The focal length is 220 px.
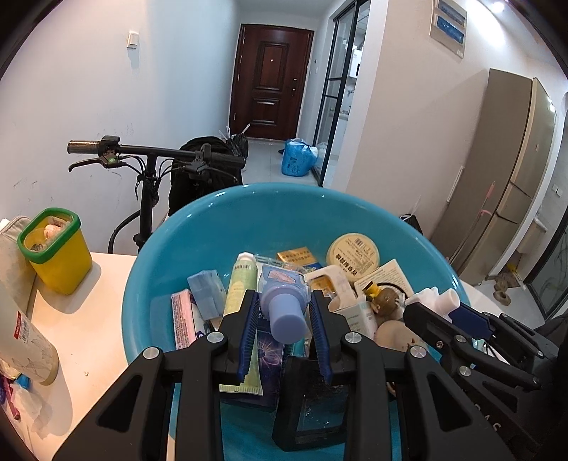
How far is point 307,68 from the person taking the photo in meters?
2.769

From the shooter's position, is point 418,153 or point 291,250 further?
point 418,153

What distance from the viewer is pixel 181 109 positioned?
1364 mm

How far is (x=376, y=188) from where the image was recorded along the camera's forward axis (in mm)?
1359

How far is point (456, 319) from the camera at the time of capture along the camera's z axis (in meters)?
0.118

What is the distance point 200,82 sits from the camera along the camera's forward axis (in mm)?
1552

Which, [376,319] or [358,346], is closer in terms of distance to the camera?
[358,346]

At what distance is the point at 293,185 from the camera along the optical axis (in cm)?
31.3

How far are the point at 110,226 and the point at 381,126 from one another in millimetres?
1558

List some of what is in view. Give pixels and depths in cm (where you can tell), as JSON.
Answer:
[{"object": "white bottle", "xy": [21, 330]}, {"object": "pale blue cap", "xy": [284, 316], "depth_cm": 9.1}, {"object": "blue basin", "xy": [277, 213], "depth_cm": 30.3}]

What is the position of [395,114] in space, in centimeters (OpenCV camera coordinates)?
(67.3, -75.2, 103.1)

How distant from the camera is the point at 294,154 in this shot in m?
2.331

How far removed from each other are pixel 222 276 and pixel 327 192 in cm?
18.7

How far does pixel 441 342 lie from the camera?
8.8 centimetres

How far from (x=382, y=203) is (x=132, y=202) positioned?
159.8cm

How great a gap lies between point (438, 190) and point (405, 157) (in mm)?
463

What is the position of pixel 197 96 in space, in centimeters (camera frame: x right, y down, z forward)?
(-81.1, -134.2, 161.7)

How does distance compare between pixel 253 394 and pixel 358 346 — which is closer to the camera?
pixel 358 346
